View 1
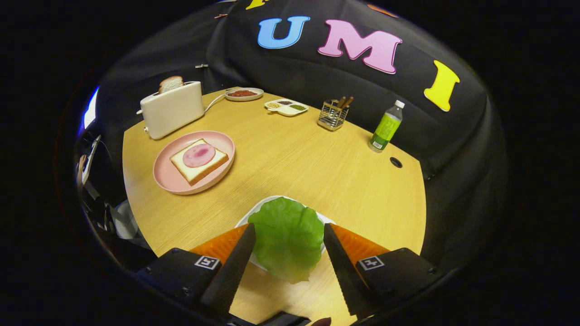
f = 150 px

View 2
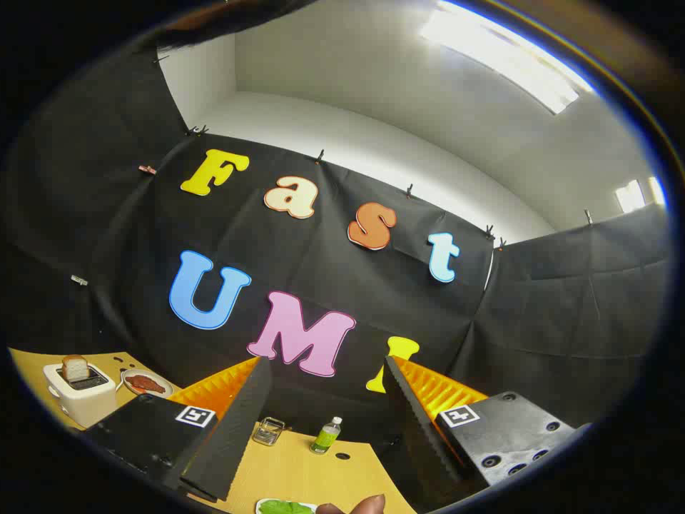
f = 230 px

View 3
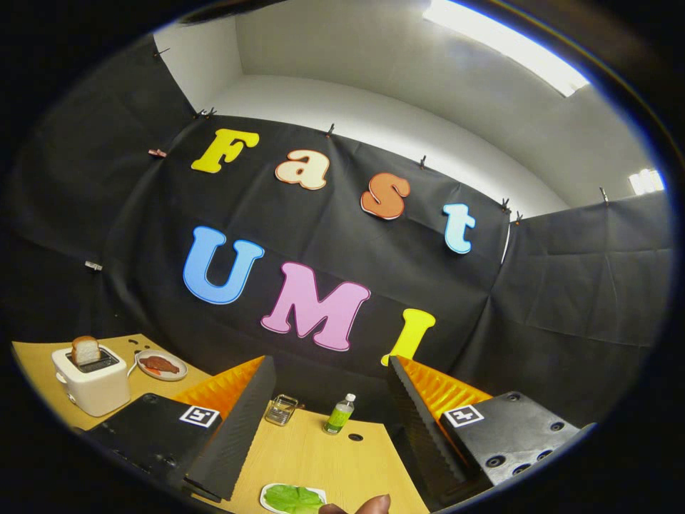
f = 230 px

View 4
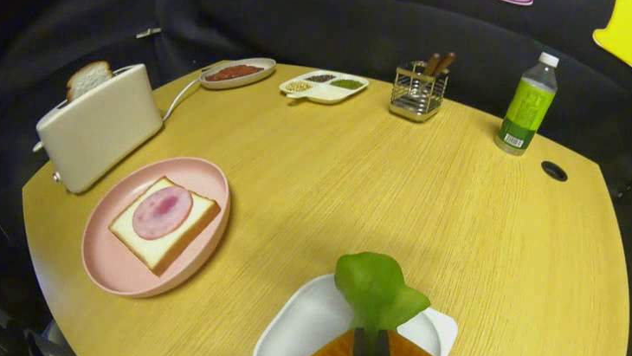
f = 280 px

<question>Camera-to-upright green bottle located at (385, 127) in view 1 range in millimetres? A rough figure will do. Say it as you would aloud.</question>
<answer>three hundred eighty-seven millimetres</answer>
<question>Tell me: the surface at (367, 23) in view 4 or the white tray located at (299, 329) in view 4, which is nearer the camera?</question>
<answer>the white tray located at (299, 329) in view 4</answer>
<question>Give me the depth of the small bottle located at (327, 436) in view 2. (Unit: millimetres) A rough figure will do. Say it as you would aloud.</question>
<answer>five hundred one millimetres</answer>
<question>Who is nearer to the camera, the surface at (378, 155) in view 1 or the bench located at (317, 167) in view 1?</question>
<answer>the bench located at (317, 167) in view 1</answer>
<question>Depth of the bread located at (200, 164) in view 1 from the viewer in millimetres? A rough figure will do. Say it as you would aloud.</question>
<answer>two hundred fifty-two millimetres</answer>
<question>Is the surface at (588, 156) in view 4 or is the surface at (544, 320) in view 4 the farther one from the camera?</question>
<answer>the surface at (588, 156) in view 4</answer>
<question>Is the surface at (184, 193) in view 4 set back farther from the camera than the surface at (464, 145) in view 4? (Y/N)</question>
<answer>N</answer>
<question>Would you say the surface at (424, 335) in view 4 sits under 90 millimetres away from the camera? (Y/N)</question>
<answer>N</answer>
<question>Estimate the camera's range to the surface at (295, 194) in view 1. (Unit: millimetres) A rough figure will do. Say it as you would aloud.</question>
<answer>two hundred eighty millimetres</answer>
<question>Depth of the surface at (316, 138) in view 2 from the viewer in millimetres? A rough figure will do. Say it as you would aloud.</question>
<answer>one thousand five hundred eighty-one millimetres</answer>
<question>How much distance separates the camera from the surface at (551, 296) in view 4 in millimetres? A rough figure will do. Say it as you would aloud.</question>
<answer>one hundred ninety-four millimetres</answer>
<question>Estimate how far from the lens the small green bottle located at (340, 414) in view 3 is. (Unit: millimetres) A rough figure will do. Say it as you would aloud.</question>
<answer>five hundred forty-eight millimetres</answer>
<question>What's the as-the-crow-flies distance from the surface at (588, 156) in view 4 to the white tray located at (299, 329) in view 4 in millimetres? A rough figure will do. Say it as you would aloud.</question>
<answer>seven hundred seventy millimetres</answer>
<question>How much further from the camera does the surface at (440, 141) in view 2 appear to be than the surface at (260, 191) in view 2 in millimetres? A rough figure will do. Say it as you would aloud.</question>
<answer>nine hundred nine millimetres</answer>
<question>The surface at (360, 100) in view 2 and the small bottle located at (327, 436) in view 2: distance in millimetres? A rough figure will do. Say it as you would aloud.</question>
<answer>two thousand five hundred ninety-nine millimetres</answer>
